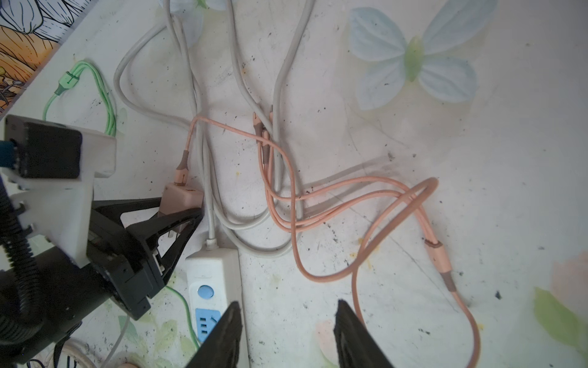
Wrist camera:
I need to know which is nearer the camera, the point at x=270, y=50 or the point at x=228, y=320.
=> Comparing the point at x=270, y=50 and the point at x=228, y=320, the smaller distance from the camera belongs to the point at x=228, y=320.
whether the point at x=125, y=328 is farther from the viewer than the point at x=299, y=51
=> Yes.
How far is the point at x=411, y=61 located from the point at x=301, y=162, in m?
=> The actual distance between the point at x=411, y=61 and the point at x=301, y=162 is close to 0.118m.
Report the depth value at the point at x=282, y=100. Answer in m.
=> From the viewpoint of this photo, the point at x=282, y=100 is 0.207m away.
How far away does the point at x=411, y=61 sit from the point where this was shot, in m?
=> The z-distance from the camera to the point at x=411, y=61 is 0.167m.
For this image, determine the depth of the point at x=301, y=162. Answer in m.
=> The depth at the point at x=301, y=162 is 0.202m.
